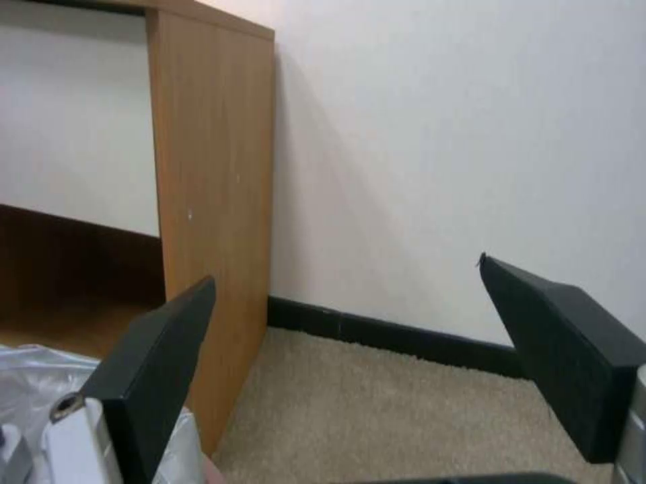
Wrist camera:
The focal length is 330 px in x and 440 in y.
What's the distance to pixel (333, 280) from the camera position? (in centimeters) 67.0 cm.
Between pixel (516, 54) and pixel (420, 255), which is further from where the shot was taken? Pixel (420, 255).
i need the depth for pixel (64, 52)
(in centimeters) 27.9 cm.
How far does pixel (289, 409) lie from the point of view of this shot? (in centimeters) 55.0 cm.
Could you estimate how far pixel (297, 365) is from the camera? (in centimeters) 63.0 cm.
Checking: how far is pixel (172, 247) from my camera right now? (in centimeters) 32.3 cm.
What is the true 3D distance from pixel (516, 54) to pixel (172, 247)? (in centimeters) 53.9 cm.
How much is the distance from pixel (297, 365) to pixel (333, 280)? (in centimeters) 14.4 cm.
